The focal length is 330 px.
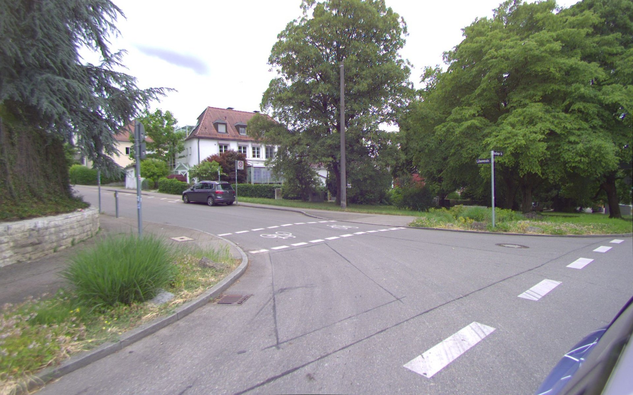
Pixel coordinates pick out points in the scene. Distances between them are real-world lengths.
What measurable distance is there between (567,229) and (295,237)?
10098 millimetres

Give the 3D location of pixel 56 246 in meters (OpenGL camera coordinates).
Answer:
(-6.42, -1.27, -8.22)

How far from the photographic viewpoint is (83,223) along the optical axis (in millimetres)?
9624

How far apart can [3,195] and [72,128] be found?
8.09ft

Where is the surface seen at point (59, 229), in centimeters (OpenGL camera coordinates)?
(-643, -89, -833)

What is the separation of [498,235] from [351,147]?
38.5 ft

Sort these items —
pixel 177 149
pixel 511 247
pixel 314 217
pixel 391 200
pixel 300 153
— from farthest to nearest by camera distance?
pixel 177 149, pixel 391 200, pixel 300 153, pixel 314 217, pixel 511 247

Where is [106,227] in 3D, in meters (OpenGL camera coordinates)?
(-7.73, -1.24, -12.33)

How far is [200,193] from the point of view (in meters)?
21.8

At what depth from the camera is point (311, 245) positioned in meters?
9.42

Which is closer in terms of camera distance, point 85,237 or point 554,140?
point 85,237

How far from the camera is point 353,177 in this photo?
72.5ft

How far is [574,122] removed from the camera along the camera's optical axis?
17.7m

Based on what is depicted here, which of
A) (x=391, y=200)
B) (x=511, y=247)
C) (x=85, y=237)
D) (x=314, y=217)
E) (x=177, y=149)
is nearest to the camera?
(x=511, y=247)

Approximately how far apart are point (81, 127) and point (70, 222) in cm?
266

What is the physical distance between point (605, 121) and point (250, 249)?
20.4 metres

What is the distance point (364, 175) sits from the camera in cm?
2382

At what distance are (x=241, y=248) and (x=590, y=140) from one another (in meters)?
18.4

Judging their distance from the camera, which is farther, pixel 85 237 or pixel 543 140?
pixel 543 140

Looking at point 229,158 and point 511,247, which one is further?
point 229,158

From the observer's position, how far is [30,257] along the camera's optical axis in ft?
24.0

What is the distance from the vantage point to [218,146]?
1577 inches

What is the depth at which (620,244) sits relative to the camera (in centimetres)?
988
